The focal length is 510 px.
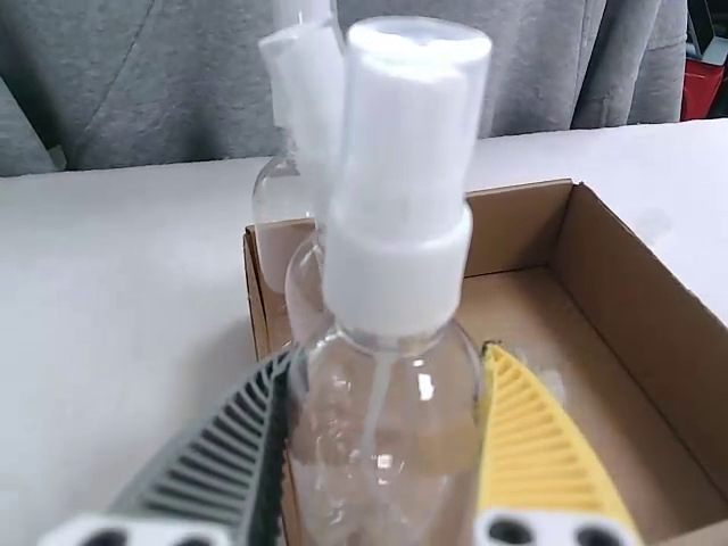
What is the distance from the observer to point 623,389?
0.919ft

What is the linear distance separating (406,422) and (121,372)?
23.1 centimetres

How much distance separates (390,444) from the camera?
105 mm

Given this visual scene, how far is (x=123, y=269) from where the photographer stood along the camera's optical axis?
1.171 feet

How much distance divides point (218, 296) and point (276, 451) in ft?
0.804

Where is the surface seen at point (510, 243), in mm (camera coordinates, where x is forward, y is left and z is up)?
(330, -93, 21)

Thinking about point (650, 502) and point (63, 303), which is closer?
point (650, 502)

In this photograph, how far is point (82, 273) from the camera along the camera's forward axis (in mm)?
353

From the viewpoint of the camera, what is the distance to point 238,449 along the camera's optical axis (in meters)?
0.098

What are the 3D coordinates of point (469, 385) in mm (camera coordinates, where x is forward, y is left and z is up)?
(109, -22, -23)

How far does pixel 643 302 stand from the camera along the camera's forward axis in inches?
10.63

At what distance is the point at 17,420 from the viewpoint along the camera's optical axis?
0.852 feet

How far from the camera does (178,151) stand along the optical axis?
465 mm

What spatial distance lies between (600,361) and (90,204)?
0.386 meters

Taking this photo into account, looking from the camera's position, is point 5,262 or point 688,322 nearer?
point 688,322

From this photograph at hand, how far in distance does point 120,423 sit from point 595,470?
0.236 m

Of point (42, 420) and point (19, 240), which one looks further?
point (19, 240)

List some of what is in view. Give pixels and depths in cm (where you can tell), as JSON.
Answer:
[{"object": "clear bottle", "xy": [382, 445]}, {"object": "cardboard box", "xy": [613, 284], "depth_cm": 29.0}]
